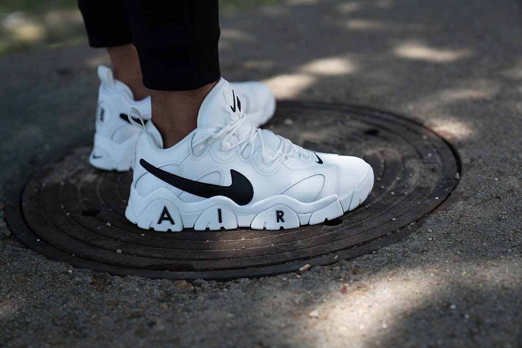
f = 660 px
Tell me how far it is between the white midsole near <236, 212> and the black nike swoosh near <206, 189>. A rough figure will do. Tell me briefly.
Around 47 mm, point to point.
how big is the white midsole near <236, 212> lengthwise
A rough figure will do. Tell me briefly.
Estimated 300 mm.
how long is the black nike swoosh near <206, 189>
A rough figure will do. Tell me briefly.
My estimate is 145 mm.
